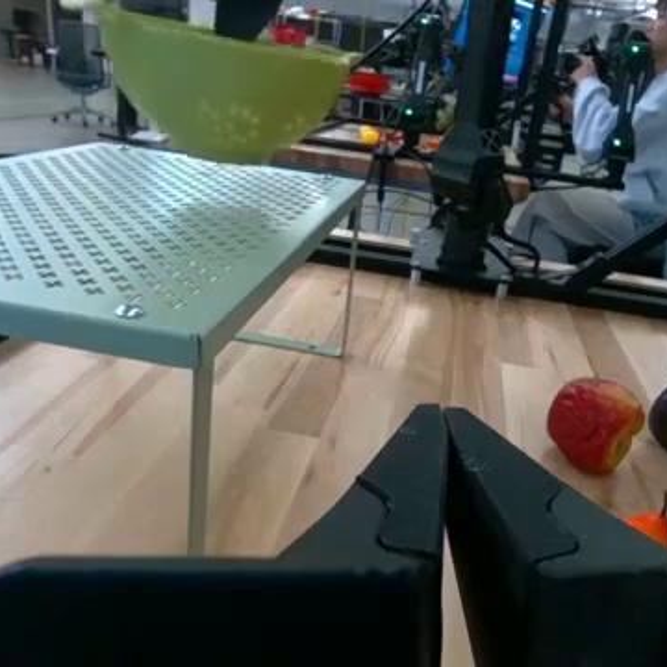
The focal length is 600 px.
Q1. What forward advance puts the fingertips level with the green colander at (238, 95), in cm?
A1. 24.1 centimeters.

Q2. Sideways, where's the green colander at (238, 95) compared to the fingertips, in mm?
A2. Left by 88 millimeters.

